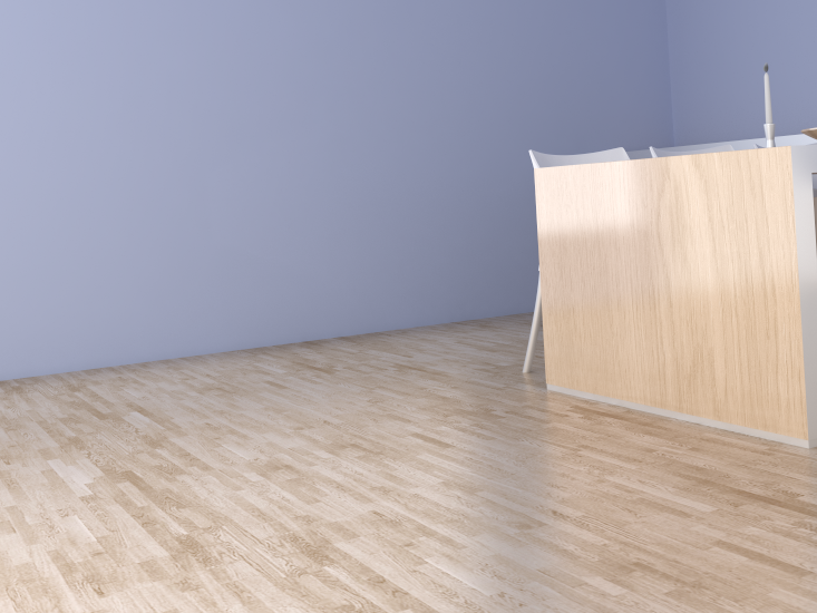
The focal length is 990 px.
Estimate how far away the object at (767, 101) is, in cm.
358.9
